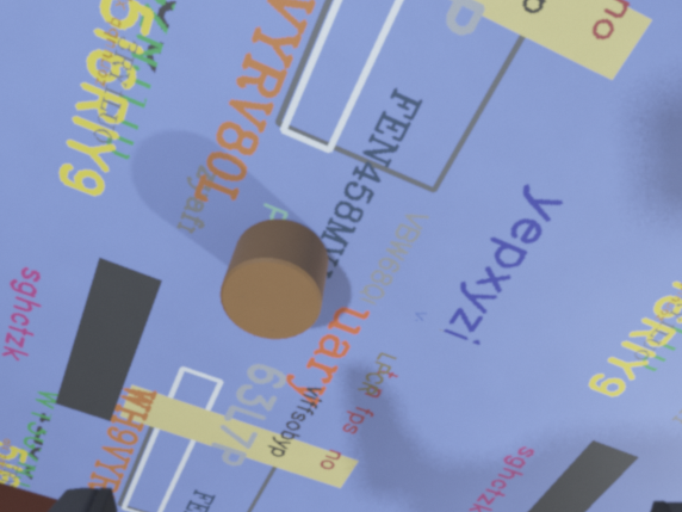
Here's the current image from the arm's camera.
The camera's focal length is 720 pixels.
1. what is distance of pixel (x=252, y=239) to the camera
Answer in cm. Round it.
25 centimetres.
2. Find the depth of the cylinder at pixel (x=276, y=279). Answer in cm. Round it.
24 centimetres, roughly.
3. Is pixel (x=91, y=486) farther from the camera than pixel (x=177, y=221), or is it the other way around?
That's pixel (x=91, y=486).
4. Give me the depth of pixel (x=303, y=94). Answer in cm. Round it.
Roughly 23 centimetres.
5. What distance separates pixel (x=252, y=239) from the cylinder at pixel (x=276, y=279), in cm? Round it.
roughly 2 centimetres
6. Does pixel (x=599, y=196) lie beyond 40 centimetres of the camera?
No
